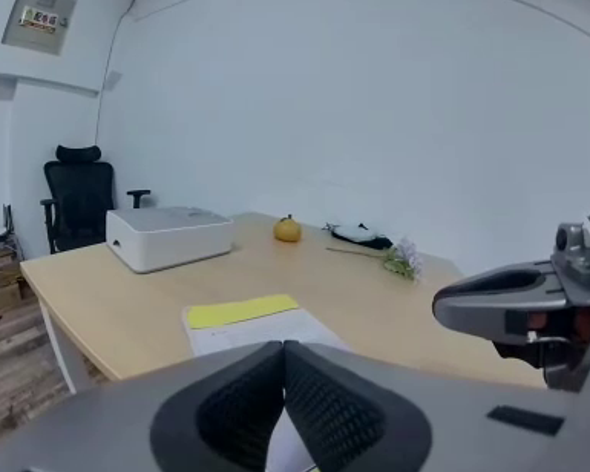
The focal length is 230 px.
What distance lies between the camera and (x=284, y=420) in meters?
0.180

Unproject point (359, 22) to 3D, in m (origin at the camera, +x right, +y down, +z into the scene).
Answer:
(0.323, -1.007, 0.843)

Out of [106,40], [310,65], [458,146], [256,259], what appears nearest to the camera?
[256,259]

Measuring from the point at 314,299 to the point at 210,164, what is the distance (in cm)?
106.9

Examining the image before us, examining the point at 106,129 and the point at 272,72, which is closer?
the point at 272,72

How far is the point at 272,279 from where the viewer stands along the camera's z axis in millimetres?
491

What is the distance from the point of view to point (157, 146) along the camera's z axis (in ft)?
4.287

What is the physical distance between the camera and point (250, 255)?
23.70 inches

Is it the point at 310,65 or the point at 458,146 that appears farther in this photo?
the point at 310,65

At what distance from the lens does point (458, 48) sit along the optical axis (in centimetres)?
74.5

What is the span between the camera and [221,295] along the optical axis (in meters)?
0.389

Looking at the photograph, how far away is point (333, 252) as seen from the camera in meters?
0.771

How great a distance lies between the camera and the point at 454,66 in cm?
77.4

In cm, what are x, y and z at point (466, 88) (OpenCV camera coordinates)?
(75.6, -63.2, 78.1)

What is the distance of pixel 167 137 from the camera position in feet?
4.166

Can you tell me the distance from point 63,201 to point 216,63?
137.9cm

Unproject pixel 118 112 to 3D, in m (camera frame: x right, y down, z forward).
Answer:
(-1.337, -0.950, 1.356)

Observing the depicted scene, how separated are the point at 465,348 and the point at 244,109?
1.276 meters

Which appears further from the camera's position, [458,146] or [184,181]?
[184,181]

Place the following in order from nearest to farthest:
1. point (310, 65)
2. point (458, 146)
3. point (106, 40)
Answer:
1. point (458, 146)
2. point (310, 65)
3. point (106, 40)

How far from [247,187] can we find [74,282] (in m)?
0.956

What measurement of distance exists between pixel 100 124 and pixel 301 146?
172.0 centimetres

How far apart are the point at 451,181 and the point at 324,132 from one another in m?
0.603
